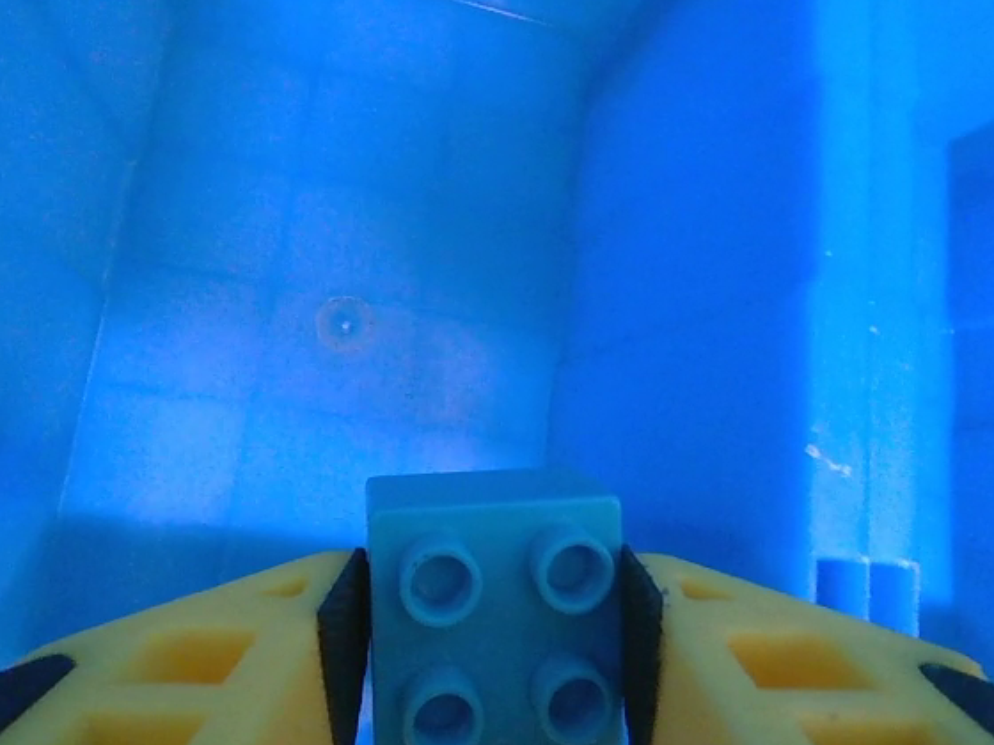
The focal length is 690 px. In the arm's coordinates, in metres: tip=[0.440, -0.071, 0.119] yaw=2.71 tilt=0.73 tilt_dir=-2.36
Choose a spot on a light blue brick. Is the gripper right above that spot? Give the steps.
Light blue brick: at (492, 611)
Spot straight below the gripper: (492, 587)
Offset right in the picture ≈ -0.002 m
Offset up in the picture ≈ -0.002 m
Picture right, in the arm's axes = (cos(yaw), sin(yaw)) = (cos(2.71), sin(2.71)) = (-0.908, 0.418)
Picture up, in the arm's axes = (-sin(yaw), cos(yaw)) = (-0.418, -0.908)
Move = offset right × picture right + offset up × picture up = -0.002 × (-0.908, 0.418) + (-0.002) × (-0.418, -0.908) = (0.003, 0.001) m
Goal = tip + move = (0.440, -0.071) + (0.003, 0.001) = (0.443, -0.070) m
Distance to move = √(0.003² + 0.001²) = 0.003 m
Lined up (within 0.02 m)? 0.003 < 0.02, so yes
